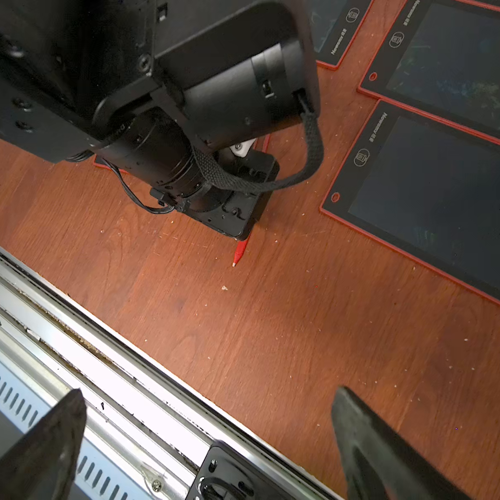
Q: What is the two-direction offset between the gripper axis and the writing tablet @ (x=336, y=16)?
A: Right by 5.8 inches, up by 6.8 inches
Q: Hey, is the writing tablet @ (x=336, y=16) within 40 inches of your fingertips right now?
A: Yes
